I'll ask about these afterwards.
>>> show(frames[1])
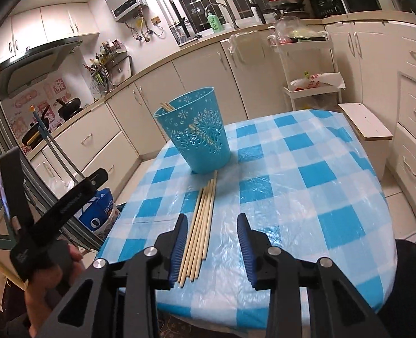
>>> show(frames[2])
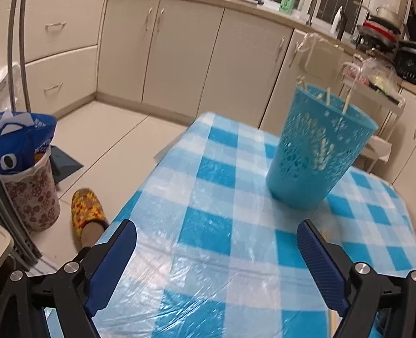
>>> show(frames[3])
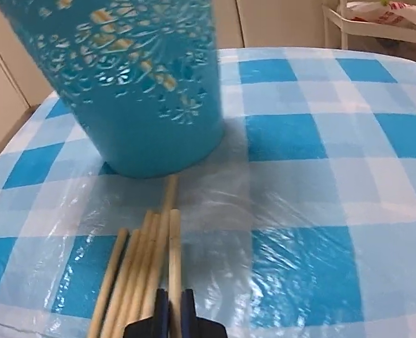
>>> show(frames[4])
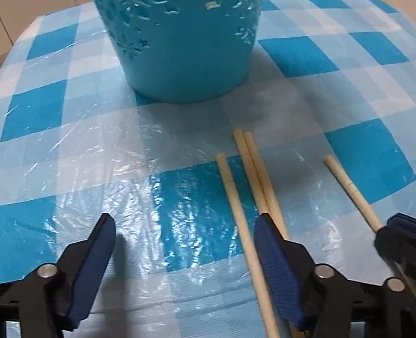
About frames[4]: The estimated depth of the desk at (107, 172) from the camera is 15 centimetres.
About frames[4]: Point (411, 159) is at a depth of 15 centimetres.
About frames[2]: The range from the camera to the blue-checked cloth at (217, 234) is 24 centimetres.
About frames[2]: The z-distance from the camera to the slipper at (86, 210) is 58 centimetres.
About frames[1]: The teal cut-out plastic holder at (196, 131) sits 32 centimetres from the camera.
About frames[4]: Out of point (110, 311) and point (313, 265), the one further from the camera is point (110, 311).
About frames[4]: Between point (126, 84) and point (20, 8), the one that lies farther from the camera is point (20, 8).
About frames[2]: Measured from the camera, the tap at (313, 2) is 117 centimetres away.
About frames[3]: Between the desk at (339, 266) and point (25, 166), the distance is 28 centimetres.
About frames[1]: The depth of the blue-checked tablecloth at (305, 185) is 25 centimetres.
